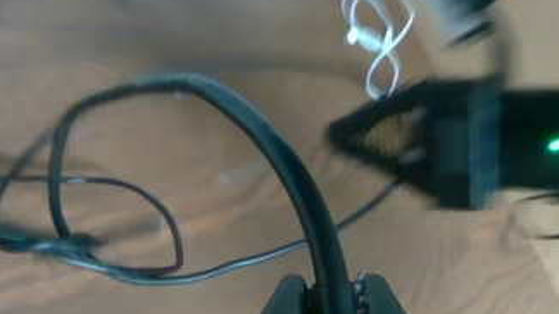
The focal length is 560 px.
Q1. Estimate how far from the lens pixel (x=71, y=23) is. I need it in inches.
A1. approximately 21.2 inches

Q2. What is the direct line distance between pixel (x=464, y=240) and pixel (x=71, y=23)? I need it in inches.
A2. approximately 23.3 inches

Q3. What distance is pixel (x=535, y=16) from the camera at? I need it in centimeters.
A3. approximately 81.6 centimeters

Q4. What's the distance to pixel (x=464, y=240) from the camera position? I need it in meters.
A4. approximately 0.809 meters

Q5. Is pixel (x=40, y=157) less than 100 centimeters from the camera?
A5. yes

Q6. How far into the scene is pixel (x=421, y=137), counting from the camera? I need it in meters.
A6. approximately 0.300 meters

